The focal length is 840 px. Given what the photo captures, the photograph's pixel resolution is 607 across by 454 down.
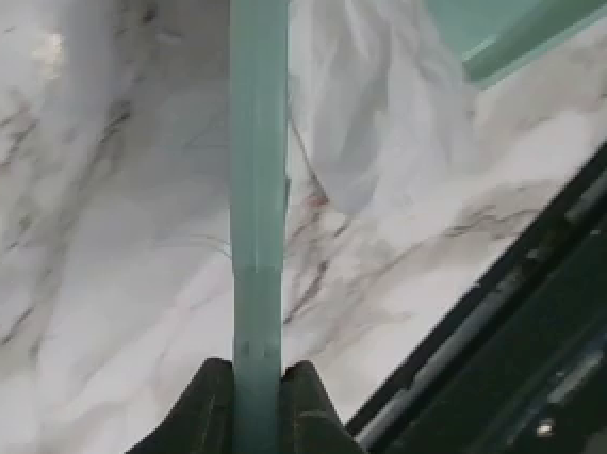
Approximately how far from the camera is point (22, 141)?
9.47 inches

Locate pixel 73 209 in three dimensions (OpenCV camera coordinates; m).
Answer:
(-0.071, -0.005, 0.259)

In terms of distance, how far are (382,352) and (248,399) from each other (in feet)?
0.786

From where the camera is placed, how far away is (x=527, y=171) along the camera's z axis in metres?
0.329

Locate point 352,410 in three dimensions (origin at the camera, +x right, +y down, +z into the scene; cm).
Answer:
(2.1, 8.1, 36.3)

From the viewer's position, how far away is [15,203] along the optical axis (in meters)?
0.250

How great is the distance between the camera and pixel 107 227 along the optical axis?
0.873ft

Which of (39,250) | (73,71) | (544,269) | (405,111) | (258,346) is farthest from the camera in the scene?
(544,269)

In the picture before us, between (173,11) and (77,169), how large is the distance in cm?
5.5

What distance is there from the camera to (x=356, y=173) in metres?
0.288

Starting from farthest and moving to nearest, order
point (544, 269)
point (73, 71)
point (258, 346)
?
point (544, 269)
point (73, 71)
point (258, 346)

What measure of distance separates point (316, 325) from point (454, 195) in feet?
0.240

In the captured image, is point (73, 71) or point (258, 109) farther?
point (73, 71)

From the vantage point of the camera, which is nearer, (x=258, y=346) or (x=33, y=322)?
(x=258, y=346)

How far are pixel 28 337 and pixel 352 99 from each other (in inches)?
5.21

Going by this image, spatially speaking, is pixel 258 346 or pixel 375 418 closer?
pixel 258 346

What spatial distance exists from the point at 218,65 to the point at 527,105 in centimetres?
12.3

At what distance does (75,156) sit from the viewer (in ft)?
0.819

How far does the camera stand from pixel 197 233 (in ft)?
0.924

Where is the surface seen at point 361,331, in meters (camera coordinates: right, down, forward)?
(0.023, 0.043, 0.338)

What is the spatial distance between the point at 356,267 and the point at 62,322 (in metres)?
0.110

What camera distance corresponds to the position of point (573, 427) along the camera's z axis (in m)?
0.437

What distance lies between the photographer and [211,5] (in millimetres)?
243
